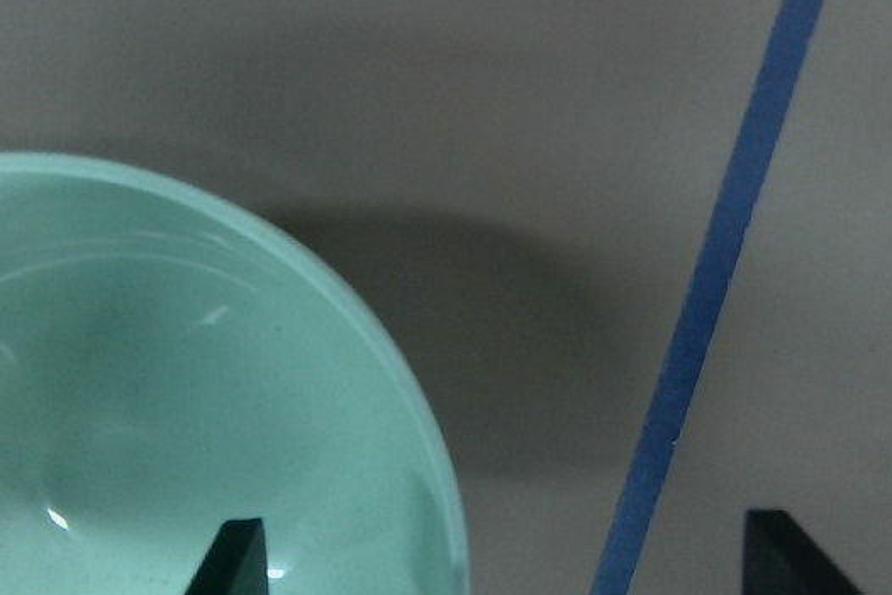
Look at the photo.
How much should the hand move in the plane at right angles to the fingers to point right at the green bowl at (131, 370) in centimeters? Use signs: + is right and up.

-8.8, +2.4

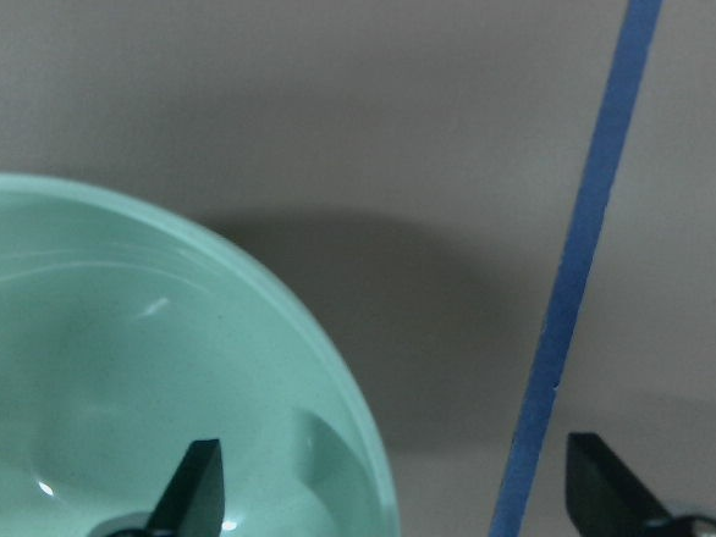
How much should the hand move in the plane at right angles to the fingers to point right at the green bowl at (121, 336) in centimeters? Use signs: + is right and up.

-8.1, +2.9

